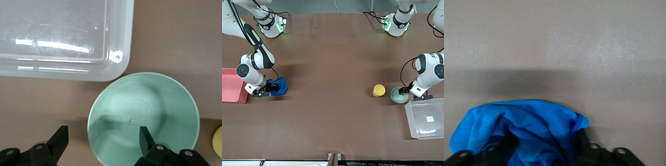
Gripper needs to face the cloth at pixel (537, 119). What's the shift across and up/down?
Left by 7 mm, up by 26 mm.
